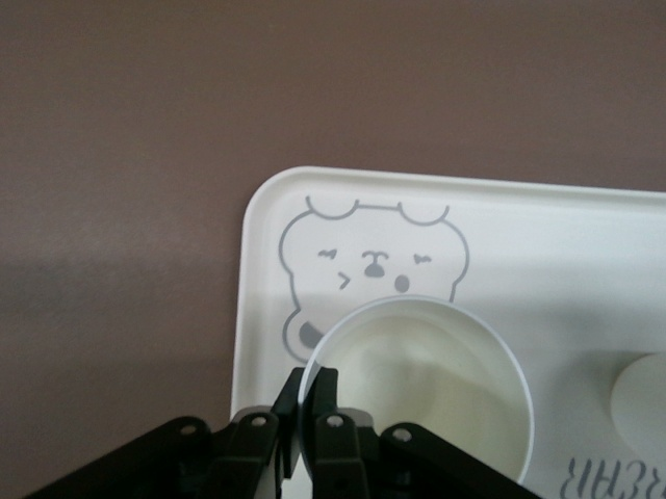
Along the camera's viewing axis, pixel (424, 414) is 20.1 cm out.
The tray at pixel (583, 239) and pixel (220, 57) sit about 22.6 cm from each other.
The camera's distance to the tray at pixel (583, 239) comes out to 22.2 cm.
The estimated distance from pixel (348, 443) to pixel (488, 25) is 23.5 cm.
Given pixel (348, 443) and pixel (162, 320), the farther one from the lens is pixel (162, 320).
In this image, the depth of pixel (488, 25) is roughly 22.9 cm.
